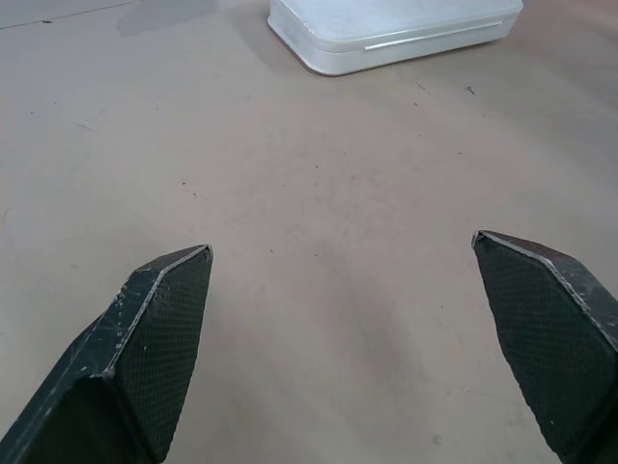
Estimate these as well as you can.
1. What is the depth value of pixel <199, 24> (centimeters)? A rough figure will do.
About 27cm.
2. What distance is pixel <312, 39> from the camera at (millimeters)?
About 234mm.
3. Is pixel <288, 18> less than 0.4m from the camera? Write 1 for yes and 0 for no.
1
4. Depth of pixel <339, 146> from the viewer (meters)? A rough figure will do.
About 0.21m.
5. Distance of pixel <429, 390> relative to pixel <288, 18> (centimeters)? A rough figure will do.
About 23cm.
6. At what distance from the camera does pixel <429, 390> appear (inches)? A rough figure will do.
About 5in.
